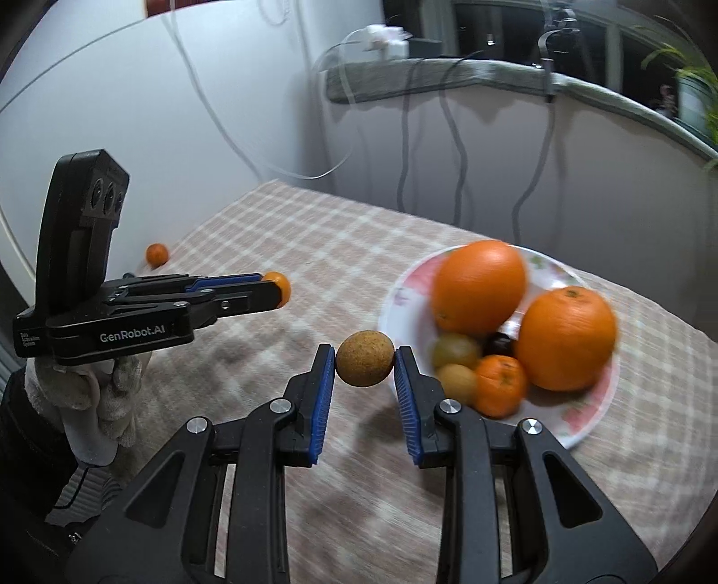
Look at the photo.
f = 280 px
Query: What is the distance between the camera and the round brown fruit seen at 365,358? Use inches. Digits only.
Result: 4.4
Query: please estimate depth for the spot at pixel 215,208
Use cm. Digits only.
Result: 42.5
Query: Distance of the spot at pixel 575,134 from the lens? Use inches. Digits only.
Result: 10.2
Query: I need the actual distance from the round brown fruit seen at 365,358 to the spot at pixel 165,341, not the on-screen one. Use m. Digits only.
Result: 0.090
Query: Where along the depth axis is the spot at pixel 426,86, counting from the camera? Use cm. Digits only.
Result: 35.2
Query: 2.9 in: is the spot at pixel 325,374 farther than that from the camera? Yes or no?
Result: Yes
